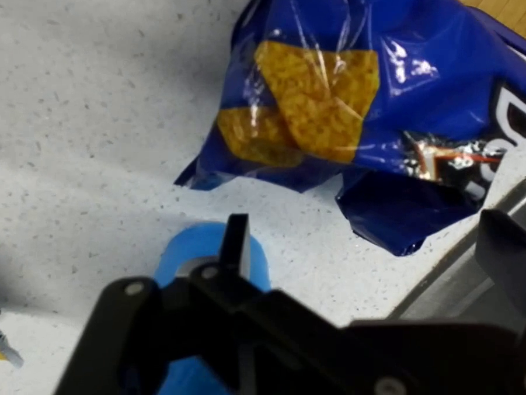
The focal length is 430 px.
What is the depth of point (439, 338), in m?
0.090
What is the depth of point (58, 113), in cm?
18.9
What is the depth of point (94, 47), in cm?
17.5
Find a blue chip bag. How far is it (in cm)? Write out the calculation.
Pixel: (382, 94)
Opposite edges: (231, 56), (511, 148)
Apparent size = √((511 - 231)² + (148 - 56)²) = 295 px
Real size ≈ 9.2 cm
Depth = focal length · real size / apparent size = 430 · 9.2 / 295 = 13.4 cm
